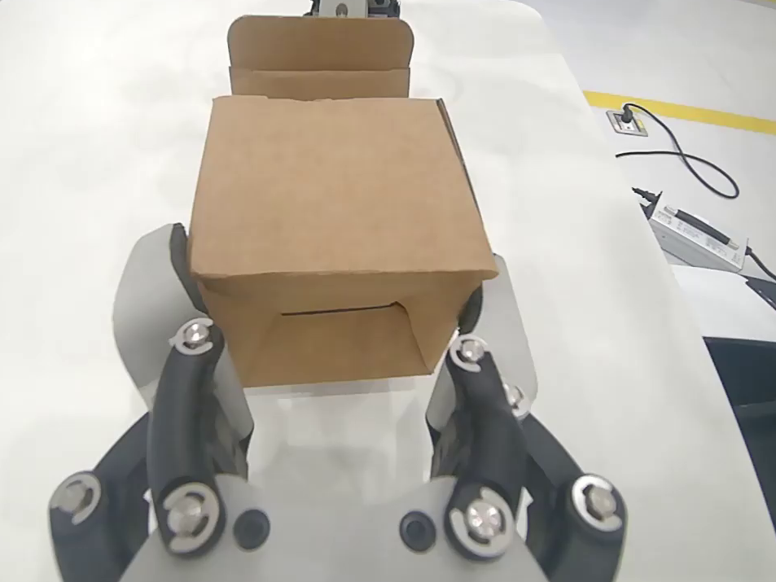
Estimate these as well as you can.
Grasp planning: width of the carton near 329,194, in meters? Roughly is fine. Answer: 0.08 m
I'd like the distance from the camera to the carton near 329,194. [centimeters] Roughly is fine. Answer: 11 cm
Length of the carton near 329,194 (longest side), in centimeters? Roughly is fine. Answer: 13 cm
